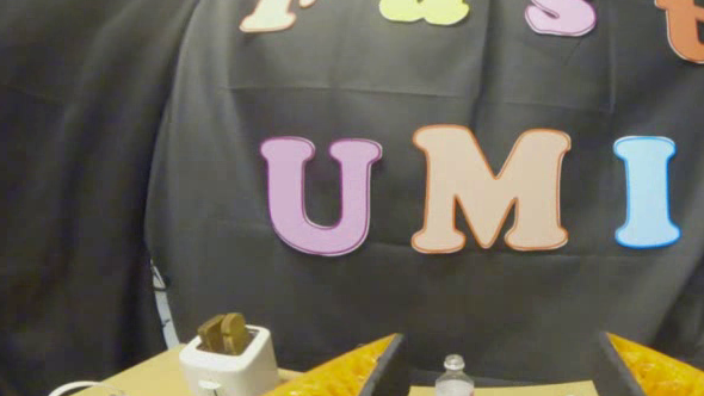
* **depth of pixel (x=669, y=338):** 66.2 cm
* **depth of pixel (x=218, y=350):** 61.9 cm
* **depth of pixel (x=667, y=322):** 66.4 cm
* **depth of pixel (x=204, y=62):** 106.0 cm
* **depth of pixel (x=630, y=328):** 68.8 cm
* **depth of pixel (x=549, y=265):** 77.4 cm
